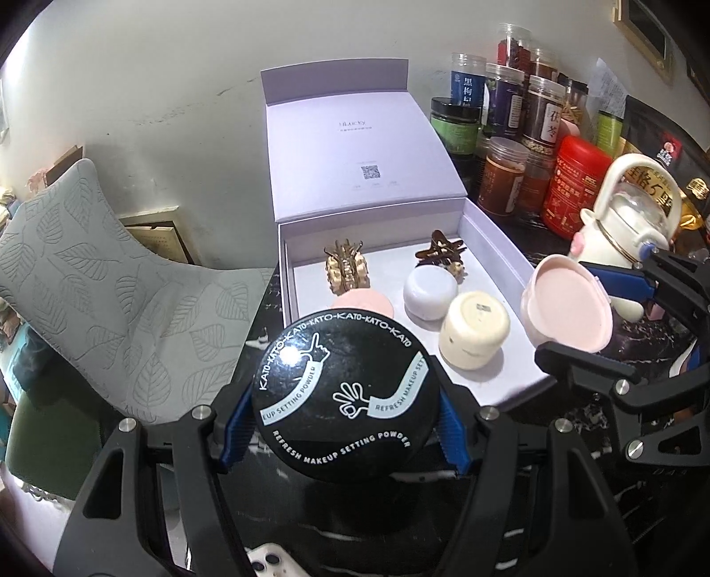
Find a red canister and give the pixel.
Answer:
(577, 186)

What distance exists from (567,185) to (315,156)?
357 mm

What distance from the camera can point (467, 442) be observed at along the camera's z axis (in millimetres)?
65

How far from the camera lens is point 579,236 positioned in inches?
7.03

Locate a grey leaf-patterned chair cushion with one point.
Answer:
(111,288)

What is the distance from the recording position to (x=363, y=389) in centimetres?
8.7

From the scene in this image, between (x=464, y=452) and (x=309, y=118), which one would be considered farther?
(x=309, y=118)

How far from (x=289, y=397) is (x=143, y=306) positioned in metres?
0.71

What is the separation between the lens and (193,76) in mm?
378

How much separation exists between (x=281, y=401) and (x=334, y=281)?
183 mm

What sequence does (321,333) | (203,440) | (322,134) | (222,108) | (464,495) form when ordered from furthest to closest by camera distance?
(222,108)
(322,134)
(464,495)
(321,333)
(203,440)

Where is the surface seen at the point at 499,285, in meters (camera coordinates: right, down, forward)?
(0.165, 0.001, 0.264)

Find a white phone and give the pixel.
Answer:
(266,564)

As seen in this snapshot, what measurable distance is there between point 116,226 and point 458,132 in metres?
0.81

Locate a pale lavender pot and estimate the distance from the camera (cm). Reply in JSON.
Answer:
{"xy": [429, 293], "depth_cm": 22.4}

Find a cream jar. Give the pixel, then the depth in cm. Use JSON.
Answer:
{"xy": [473, 328], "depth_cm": 18.2}

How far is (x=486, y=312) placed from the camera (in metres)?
0.19

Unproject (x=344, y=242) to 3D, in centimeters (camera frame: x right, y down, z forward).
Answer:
(-0.3, -4.7, 30.3)

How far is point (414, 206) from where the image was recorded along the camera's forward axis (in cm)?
28.9

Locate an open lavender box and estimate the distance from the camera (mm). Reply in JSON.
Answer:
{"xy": [502, 239], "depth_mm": 248}

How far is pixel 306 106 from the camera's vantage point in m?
0.33

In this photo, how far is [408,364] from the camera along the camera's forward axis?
9.3 cm

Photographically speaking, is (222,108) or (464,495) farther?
(222,108)
